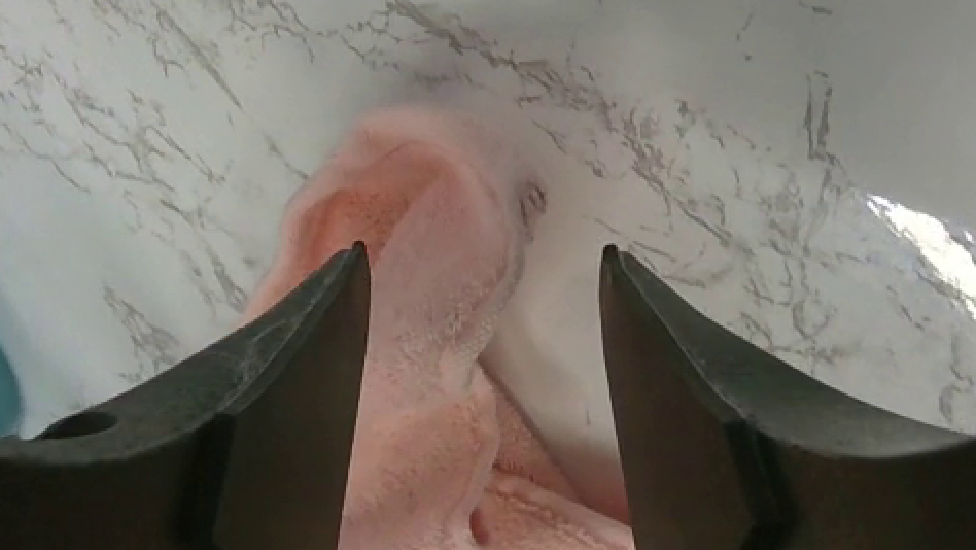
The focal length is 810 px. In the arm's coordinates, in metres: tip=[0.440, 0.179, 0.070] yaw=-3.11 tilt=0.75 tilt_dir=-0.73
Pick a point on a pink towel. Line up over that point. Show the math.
Pink towel: pixel (470, 544)
Where the gripper would land: (616, 169)
Error right in the picture: about -0.016 m
Error up in the picture: about -0.091 m
Picture right, in the arm's axes = (cos(yaw), sin(yaw)) = (cos(-3.11), sin(-3.11)) = (-1.000, -0.032)
Picture up, in the arm's axes = (-sin(yaw), cos(yaw)) = (0.032, -1.000)
Move = error right * picture right + error up * picture up = -0.016 * (-1.000, -0.032) + (-0.091) * (0.032, -1.000) = (0.013, 0.092) m
Goal = tip + move = (0.440, 0.179) + (0.013, 0.092) = (0.453, 0.271) m
Distance to move = sqrt(0.013^2 + 0.092^2) = 0.093 m
Lined up to begin with (within 0.02 m)? 0.093 >= 0.02, so no
